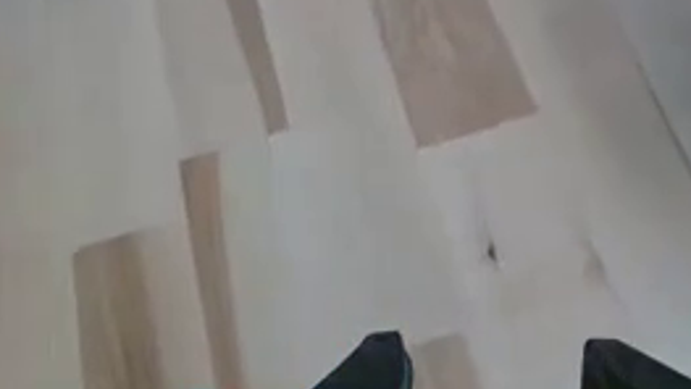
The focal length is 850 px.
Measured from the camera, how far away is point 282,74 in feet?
1.146

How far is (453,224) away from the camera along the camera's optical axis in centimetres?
29.7

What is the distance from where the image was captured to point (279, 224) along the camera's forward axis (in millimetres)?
312

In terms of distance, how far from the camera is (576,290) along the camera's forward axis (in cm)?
27.5

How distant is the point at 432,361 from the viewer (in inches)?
10.72

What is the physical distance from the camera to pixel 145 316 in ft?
0.990

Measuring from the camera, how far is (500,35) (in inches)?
13.33

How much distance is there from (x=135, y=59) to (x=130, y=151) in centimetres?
4.8

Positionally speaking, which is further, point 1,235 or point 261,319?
point 1,235

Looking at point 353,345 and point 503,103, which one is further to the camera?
point 503,103

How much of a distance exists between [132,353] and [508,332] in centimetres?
12.7

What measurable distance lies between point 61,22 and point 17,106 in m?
0.047

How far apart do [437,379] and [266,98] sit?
137mm

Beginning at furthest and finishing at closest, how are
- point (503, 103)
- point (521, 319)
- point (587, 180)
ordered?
point (503, 103), point (587, 180), point (521, 319)

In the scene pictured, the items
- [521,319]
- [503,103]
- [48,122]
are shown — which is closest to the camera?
[521,319]

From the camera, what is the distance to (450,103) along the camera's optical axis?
0.326 m

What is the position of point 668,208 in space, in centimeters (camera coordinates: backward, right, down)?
(-28.4, 11.2, 0.5)

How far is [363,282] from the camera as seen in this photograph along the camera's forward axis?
29.2 cm

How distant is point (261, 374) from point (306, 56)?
0.136m

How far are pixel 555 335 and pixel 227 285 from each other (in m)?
0.115

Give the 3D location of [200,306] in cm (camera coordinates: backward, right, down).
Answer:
(-30.0, -4.9, 3.9)

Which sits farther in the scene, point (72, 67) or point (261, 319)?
point (72, 67)

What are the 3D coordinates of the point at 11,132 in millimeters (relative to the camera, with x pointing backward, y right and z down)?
(-361, -134, -25)
